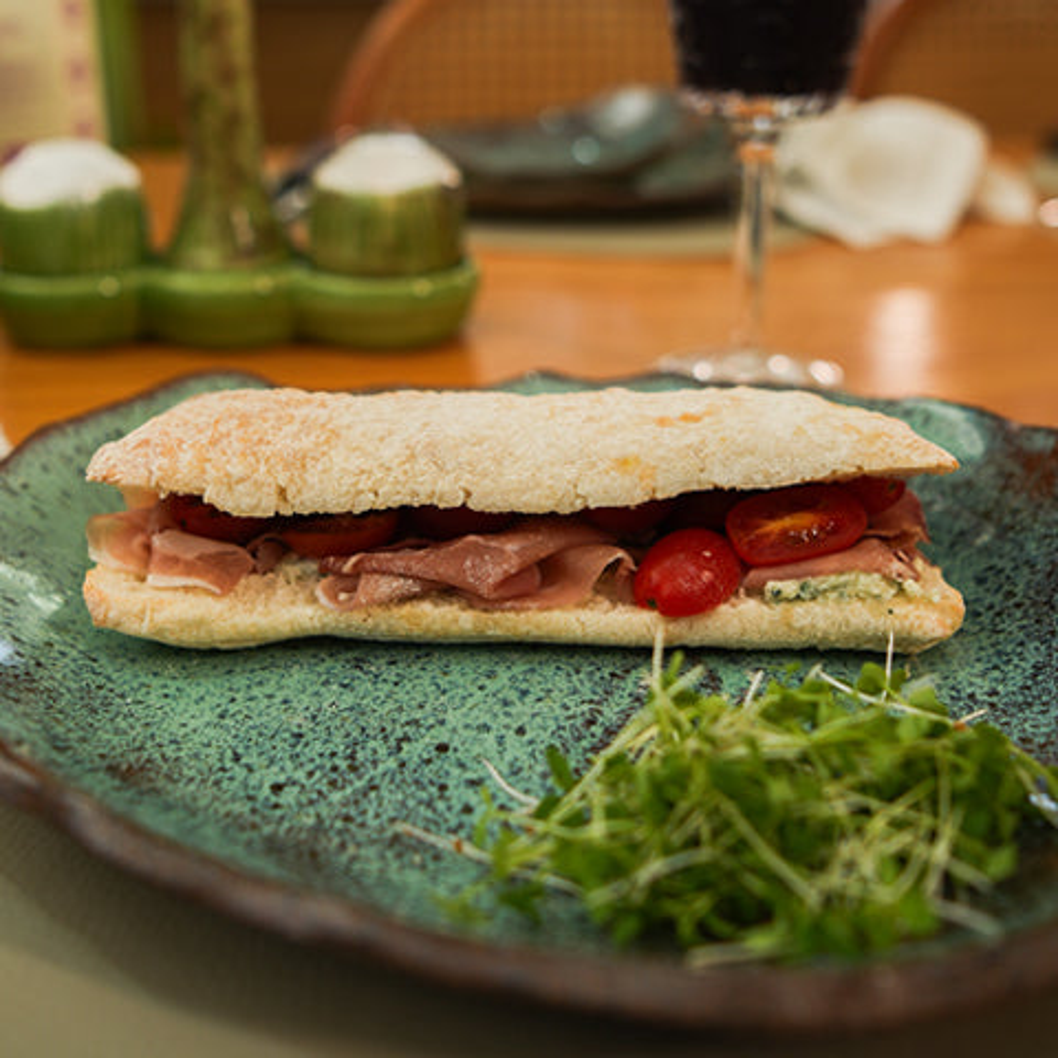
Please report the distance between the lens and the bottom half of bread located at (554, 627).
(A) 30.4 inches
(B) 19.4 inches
(B) 19.4 inches

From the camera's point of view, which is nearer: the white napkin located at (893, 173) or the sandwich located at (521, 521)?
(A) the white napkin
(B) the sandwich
(B) the sandwich

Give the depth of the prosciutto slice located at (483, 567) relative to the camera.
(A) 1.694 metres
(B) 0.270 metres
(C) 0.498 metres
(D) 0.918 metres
(C) 0.498 metres

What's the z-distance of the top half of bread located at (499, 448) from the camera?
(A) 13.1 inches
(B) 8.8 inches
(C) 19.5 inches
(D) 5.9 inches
(C) 19.5 inches

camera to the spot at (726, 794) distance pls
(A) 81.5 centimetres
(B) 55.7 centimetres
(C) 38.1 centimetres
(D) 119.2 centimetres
(C) 38.1 centimetres

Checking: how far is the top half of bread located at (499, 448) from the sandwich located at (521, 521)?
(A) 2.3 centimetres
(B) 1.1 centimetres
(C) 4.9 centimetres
(A) 2.3 centimetres

